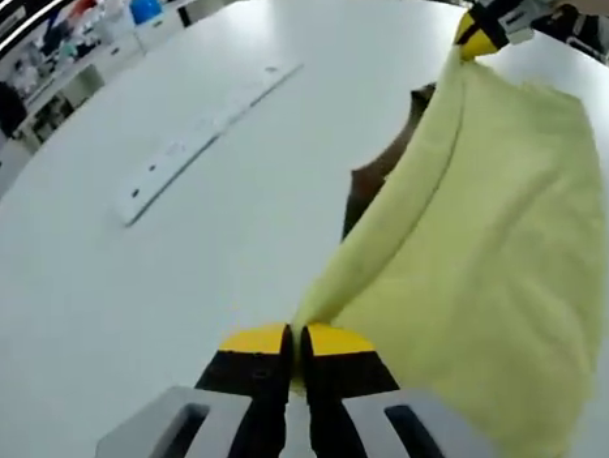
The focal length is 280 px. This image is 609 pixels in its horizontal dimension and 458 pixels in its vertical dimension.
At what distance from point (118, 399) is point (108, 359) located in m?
0.033

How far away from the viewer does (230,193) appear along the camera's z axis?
213 millimetres

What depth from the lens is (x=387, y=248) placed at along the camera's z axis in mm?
145

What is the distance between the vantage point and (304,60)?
322mm

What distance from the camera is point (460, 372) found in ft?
0.367

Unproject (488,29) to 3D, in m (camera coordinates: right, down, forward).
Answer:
(0.208, -0.213, 0.193)

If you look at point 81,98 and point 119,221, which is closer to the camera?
point 119,221

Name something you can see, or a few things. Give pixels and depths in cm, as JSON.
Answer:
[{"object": "dark brown sheet", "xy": [380, 168], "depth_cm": 19.3}, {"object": "yellow garment", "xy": [490, 278], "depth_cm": 13.2}, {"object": "white table", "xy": [124, 291], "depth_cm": 18.1}, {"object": "long pale strip", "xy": [206, 138], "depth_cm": 26.1}]

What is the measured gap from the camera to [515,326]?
0.116 metres

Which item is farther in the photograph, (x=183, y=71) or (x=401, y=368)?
(x=183, y=71)

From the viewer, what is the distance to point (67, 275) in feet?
0.661

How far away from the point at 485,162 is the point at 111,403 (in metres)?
0.321

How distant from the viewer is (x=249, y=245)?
18.4 cm

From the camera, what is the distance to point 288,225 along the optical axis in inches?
7.36

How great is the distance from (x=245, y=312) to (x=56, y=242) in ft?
0.895

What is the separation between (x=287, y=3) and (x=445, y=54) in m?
0.531

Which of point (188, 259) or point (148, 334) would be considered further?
point (188, 259)

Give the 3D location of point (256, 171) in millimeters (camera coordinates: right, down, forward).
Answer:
(-39, -47, 221)
